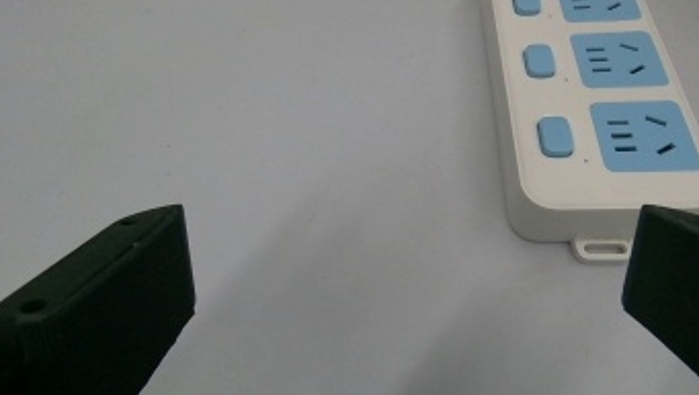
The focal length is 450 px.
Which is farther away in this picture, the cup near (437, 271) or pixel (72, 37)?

cup not found

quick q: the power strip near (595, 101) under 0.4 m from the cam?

yes

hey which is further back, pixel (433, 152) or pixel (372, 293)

pixel (433, 152)

